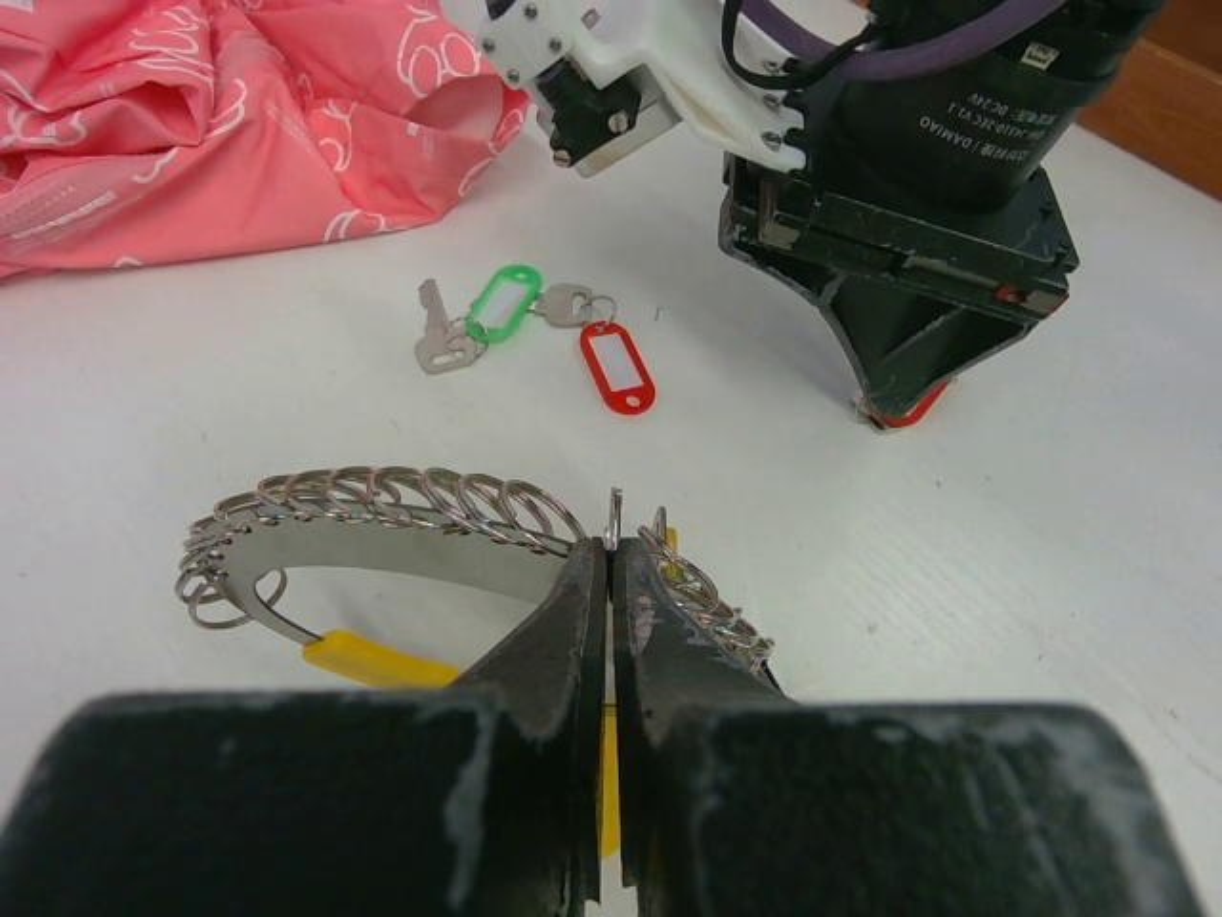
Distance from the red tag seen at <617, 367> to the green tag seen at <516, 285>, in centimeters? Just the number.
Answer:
6.3
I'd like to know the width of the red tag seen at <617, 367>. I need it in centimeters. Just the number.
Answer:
2.2
